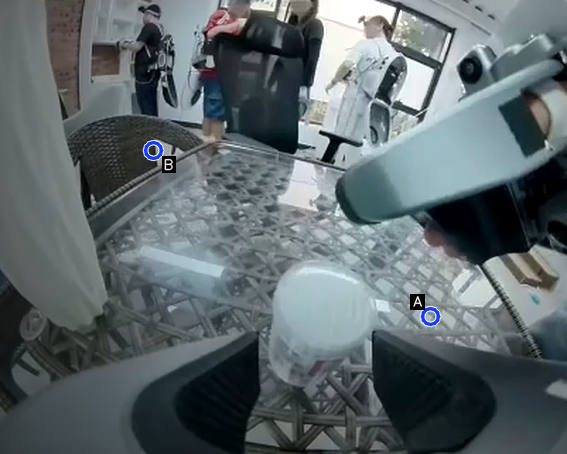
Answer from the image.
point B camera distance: 74.3 centimeters
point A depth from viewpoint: 20.9 centimeters
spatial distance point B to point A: 95.1 centimeters
